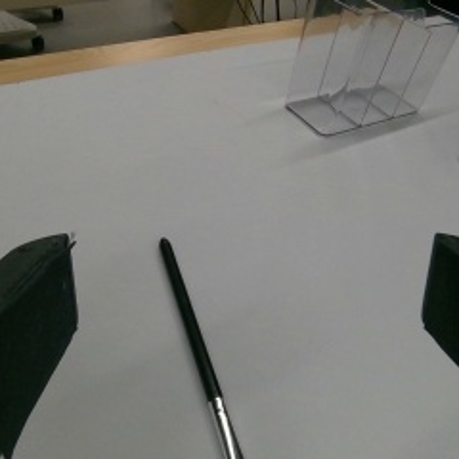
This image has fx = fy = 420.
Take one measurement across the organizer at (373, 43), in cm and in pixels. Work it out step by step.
Actual span ≈ 13.1 cm
Edge pixels: (293, 67), (438, 67)
Span in the image = 438 − 293 = 145 px
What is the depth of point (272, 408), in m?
0.190
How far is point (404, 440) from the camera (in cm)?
18.5
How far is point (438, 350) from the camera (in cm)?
21.9
